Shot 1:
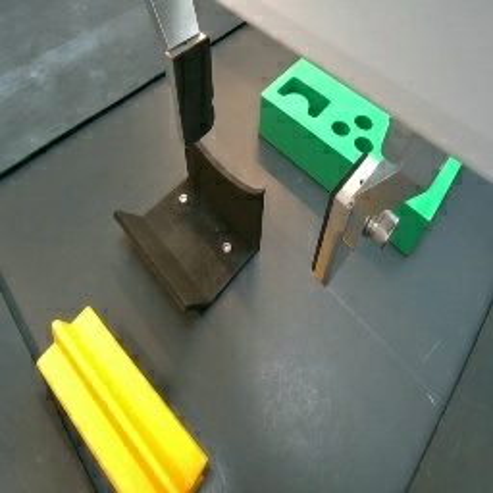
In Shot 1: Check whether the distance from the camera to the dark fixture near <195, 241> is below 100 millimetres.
No
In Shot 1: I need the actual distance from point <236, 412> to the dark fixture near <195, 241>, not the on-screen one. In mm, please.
145 millimetres
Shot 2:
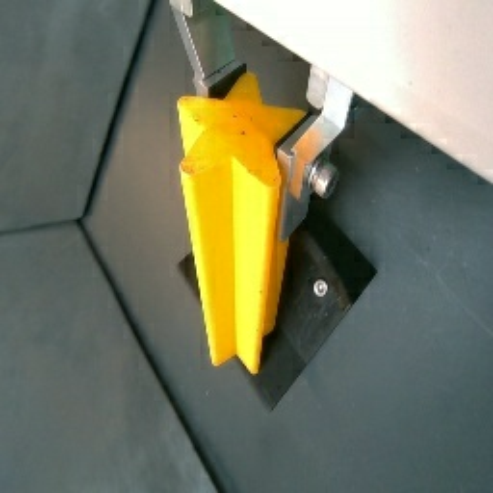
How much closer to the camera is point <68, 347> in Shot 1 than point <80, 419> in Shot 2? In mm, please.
82 millimetres
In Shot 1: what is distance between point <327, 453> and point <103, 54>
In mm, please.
481 millimetres
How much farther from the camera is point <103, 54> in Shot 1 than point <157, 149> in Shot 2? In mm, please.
121 millimetres
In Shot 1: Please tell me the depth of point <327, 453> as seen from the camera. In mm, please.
256 millimetres
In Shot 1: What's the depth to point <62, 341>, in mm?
244 millimetres
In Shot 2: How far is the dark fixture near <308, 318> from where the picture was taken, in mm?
234 millimetres
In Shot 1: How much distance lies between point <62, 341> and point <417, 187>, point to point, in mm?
262 millimetres
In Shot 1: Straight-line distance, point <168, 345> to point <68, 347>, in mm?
88 millimetres
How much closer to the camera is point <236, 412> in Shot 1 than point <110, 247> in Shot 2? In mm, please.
108 millimetres
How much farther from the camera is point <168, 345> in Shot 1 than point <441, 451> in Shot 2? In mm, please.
98 millimetres
